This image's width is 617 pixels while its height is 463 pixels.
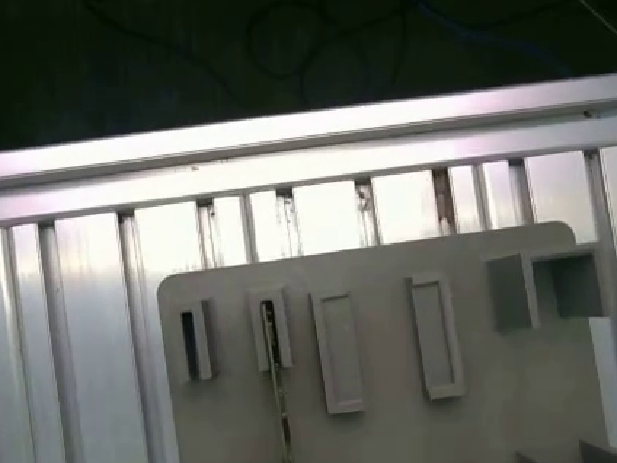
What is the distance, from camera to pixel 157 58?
114.2 cm

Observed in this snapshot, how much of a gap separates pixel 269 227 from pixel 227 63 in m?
0.927

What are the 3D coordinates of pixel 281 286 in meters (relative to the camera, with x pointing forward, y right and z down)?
(0.277, -0.013, 0.027)

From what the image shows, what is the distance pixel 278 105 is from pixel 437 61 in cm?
32.6

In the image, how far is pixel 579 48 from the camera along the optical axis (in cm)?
120.1

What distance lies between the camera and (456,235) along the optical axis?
0.287 metres

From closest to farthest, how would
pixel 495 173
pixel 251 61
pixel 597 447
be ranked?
pixel 597 447
pixel 495 173
pixel 251 61

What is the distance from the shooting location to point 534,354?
28.0 cm

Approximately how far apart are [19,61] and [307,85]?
1.848 feet

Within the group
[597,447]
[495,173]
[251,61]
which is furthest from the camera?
[251,61]

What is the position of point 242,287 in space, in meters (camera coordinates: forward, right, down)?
(0.276, -0.032, 0.027)

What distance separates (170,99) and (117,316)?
0.918m

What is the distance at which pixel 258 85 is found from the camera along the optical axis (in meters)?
1.145

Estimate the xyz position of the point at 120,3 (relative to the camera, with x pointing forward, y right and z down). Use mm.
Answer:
(1156, -370, -445)

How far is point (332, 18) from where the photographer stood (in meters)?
1.174

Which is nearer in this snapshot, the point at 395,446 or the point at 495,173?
the point at 395,446

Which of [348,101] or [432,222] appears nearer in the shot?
[432,222]

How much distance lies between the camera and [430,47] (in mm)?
1178

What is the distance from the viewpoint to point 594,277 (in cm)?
25.2

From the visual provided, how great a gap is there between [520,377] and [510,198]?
0.294 feet

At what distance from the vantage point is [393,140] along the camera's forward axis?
0.301 meters

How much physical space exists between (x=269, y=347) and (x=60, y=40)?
1091 millimetres
